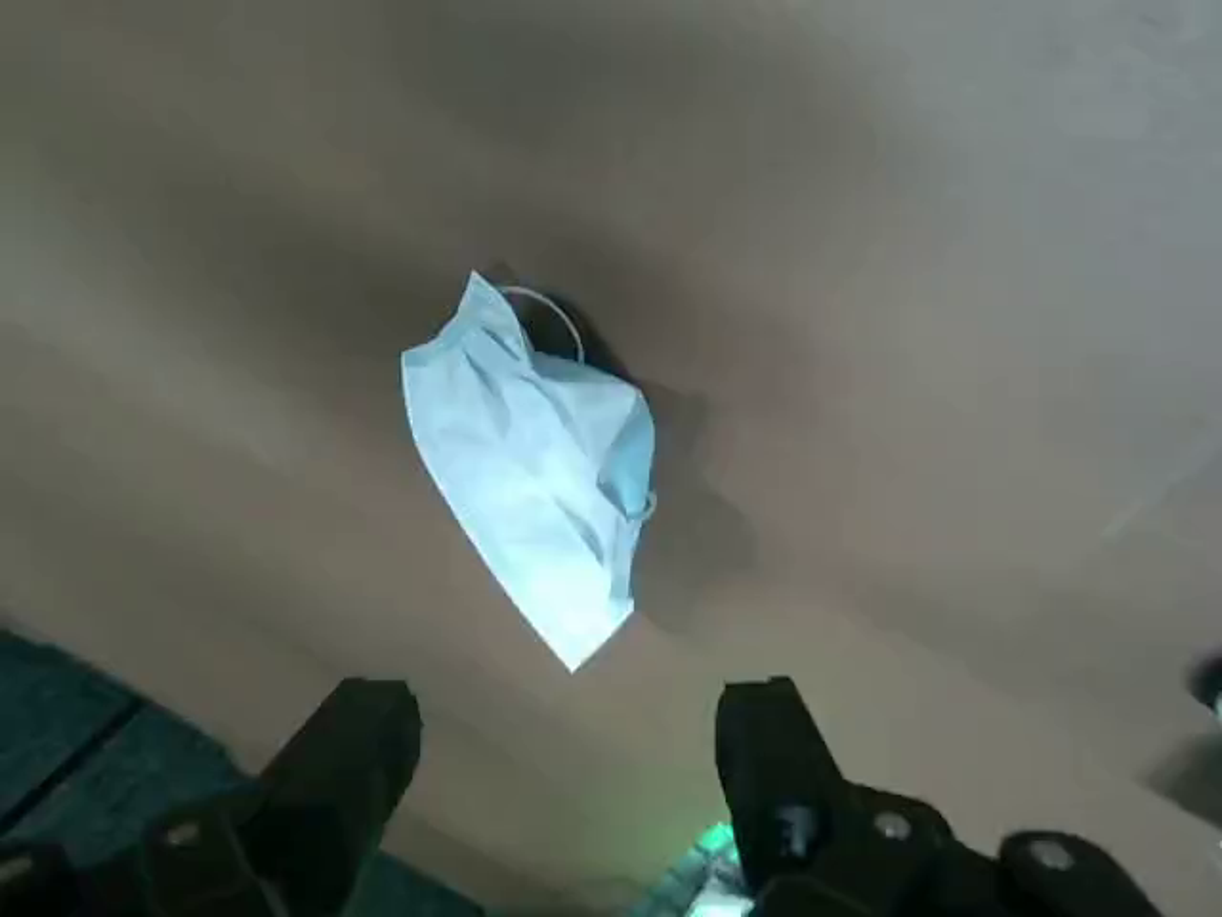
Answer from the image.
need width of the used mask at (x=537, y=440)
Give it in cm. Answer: 12.9 cm.
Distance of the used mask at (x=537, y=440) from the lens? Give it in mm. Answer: 309 mm.
